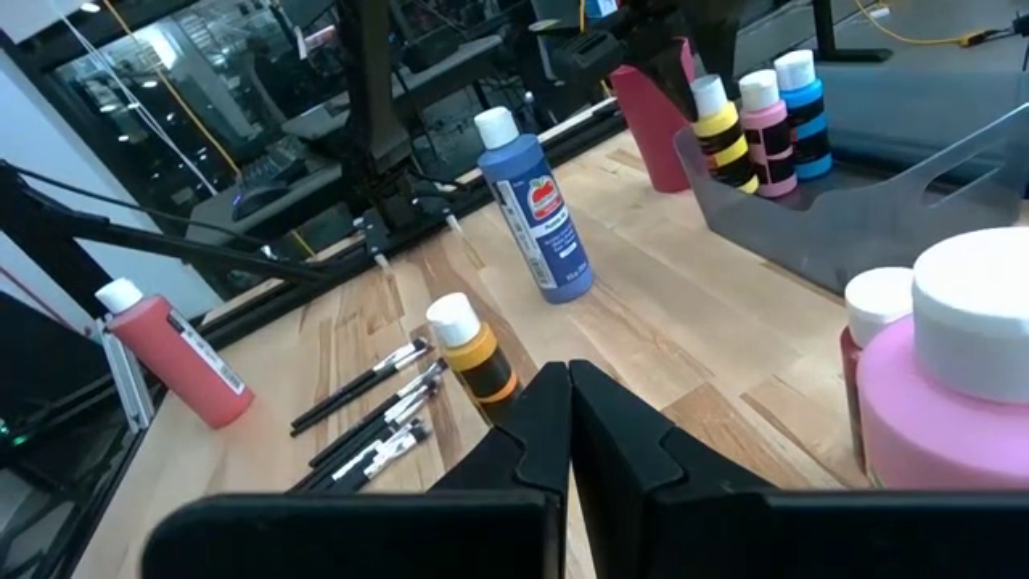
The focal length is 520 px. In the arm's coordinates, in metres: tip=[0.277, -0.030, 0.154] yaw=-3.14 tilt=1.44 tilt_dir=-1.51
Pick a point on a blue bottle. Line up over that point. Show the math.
Blue bottle: pixel (512, 161)
Where the gripper would land: below the image
Offset right in the image ≈ -0.034 m
Offset up in the image ≈ 0.297 m
Image right, in the arm's axes = (cos(yaw), sin(yaw)) = (cos(-3.14), sin(-3.14)) = (-1.000, -0.002)
Image up, in the arm's axes = (-sin(yaw), cos(yaw)) = (0.002, -1.000)
Move = offset right * image right + offset up * image up = -0.034 * (-1.000, -0.002) + 0.297 * (0.002, -1.000) = (0.035, -0.297) m
New position = tip + move = (0.277, -0.030) + (0.035, -0.297) = (0.312, -0.327) m
Distance to move = sqrt(0.035^2 + (-0.297)^2) = 0.299 m
Lined up before moving (within 0.02 m)? 0.299 >= 0.02, so no
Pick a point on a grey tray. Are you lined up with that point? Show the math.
Grey tray: pixel (862, 217)
Where the gripper would land: below the image
Offset right in the image ≈ 0.145 m
Offset up in the image ≈ 0.185 m
Image right, in the arm's axes = (cos(yaw), sin(yaw)) = (cos(-3.14), sin(-3.14)) = (-1.000, -0.002)
Image up, in the arm's axes = (-sin(yaw), cos(yaw)) = (0.002, -1.000)
Move = offset right * image right + offset up * image up = 0.145 * (-1.000, -0.002) + 0.185 * (0.002, -1.000) = (-0.145, -0.185) m
New position = tip + move = (0.277, -0.030) + (-0.145, -0.185) = (0.132, -0.215) m
Distance to move = sqrt((-0.145)^2 + (-0.185)^2) = 0.235 m
Lined up (within 0.02 m)? 0.235 >= 0.02, so no
